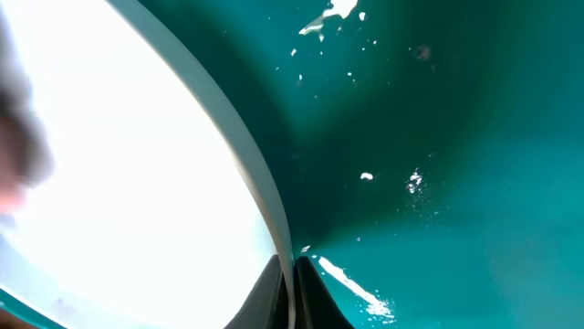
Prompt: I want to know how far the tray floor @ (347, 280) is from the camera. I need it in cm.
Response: around 11.4 cm

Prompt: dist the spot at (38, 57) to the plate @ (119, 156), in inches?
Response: around 1.7 in

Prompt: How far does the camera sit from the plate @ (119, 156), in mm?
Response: around 115 mm

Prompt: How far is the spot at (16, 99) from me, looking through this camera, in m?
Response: around 0.113 m

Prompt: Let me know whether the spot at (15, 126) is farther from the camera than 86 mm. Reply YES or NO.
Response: YES

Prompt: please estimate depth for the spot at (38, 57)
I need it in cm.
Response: around 10.2 cm

